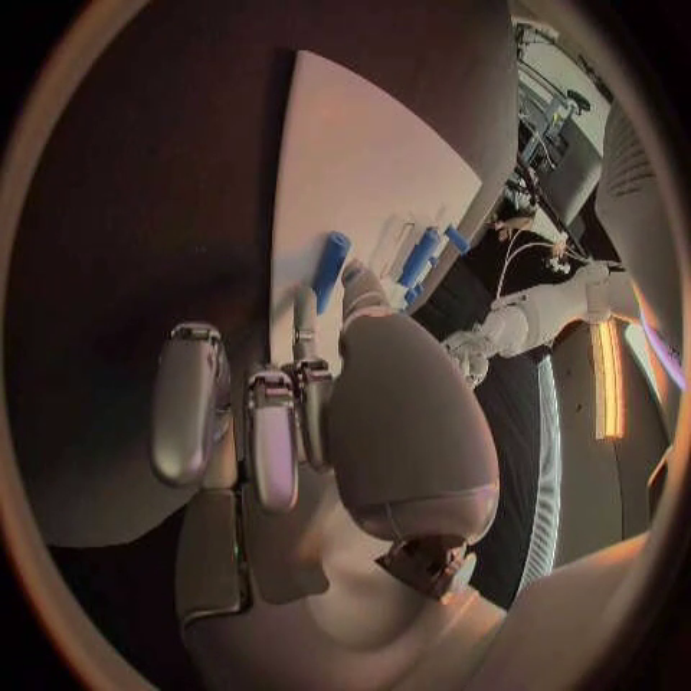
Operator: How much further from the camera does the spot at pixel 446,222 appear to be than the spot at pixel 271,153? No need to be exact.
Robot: 0.19 m
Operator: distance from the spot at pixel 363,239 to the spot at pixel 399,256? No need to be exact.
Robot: 0.06 m
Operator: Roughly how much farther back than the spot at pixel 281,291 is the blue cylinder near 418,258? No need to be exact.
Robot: 0.07 m
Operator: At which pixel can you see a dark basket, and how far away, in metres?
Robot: There isn't a dark basket in this view.
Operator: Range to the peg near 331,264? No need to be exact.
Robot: 0.11 m
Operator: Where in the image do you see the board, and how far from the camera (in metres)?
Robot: 362,143, 0.08 m
